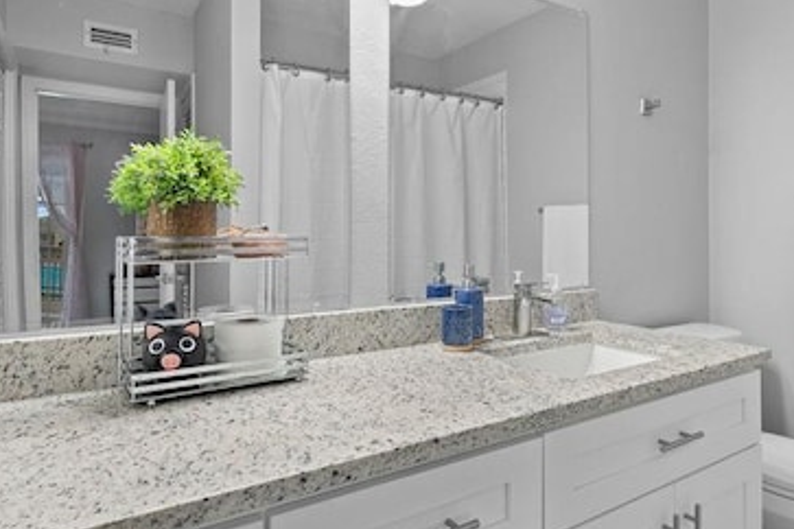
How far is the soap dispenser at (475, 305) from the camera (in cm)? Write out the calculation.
Edge pixels: (468, 262), (474, 344)
Physical size ≈ 20.9 cm
Size in the image = √((474 − 468)² + (344 − 262)²) = 82 px
Focal length ≈ 570 px
Distance = focal length × physical size ÷ size in the image = 570 × 20.9 ÷ 82 = 145.3 cm
